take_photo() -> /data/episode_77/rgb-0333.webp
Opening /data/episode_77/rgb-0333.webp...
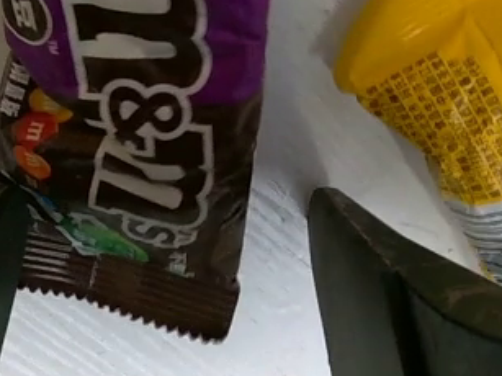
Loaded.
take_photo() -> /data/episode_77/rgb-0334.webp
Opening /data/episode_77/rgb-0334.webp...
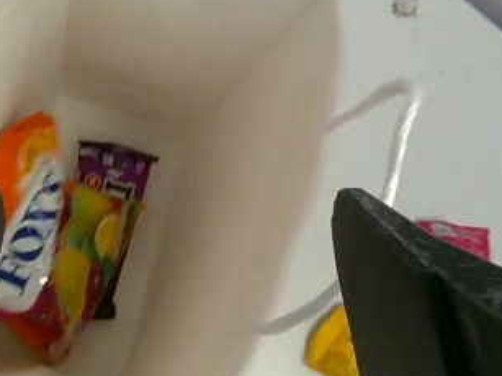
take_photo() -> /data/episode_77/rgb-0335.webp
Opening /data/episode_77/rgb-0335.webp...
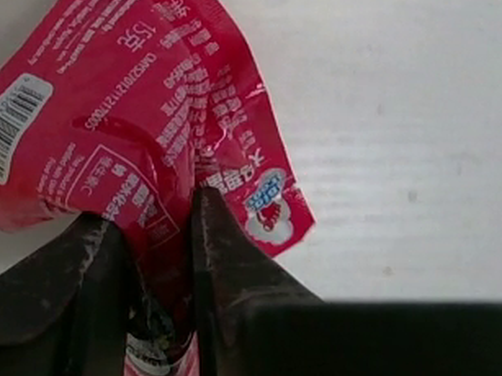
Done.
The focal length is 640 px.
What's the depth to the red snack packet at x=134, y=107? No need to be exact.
13 cm
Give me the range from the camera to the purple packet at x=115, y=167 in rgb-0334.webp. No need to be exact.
48 cm
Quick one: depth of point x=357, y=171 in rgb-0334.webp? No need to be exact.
57 cm
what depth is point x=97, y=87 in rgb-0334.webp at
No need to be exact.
45 cm
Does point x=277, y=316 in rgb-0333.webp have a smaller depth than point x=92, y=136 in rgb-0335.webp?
no
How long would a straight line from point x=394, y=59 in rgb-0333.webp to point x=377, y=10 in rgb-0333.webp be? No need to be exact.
1 cm
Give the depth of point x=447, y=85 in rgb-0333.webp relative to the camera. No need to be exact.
12 cm
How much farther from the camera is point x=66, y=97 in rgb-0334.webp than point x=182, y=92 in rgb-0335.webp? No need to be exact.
35 cm
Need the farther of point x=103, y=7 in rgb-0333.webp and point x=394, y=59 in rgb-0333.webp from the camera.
point x=394, y=59 in rgb-0333.webp
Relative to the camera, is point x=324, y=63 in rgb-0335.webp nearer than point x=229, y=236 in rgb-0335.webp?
no
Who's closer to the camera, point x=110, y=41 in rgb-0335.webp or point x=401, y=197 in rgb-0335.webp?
point x=110, y=41 in rgb-0335.webp
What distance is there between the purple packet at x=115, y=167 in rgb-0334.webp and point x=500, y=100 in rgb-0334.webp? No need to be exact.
38 cm
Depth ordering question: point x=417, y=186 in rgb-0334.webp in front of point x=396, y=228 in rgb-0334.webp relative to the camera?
no
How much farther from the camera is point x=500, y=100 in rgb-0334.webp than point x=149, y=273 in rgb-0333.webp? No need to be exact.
50 cm
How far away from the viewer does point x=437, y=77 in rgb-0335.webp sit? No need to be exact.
17 cm
